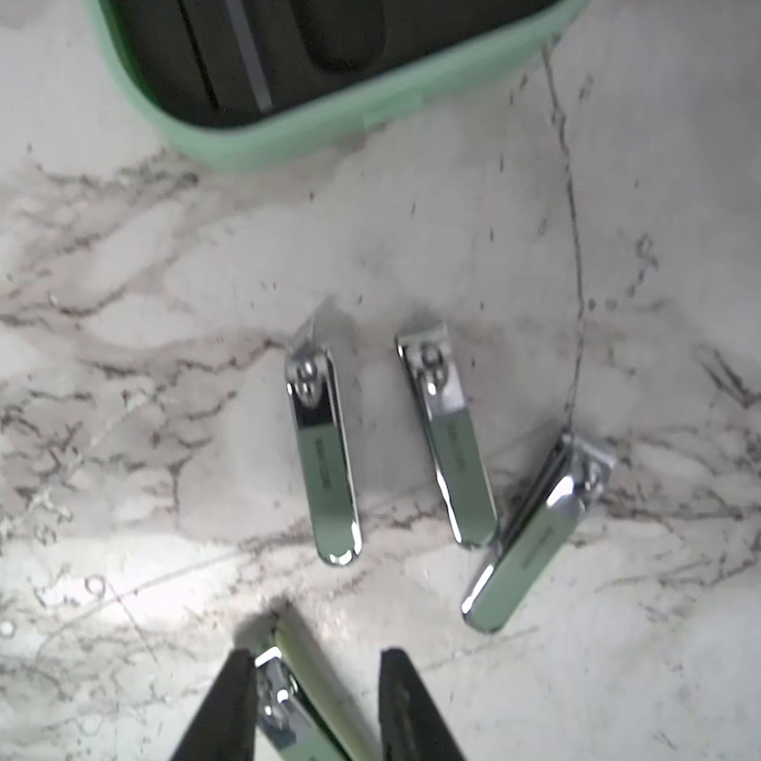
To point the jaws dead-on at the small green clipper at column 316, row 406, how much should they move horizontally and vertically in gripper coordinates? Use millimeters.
left: 2 mm; up: 32 mm

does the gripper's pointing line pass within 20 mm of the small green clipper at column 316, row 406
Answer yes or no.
no

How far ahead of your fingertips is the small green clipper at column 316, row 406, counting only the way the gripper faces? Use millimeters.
45 mm

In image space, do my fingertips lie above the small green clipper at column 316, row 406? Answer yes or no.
no

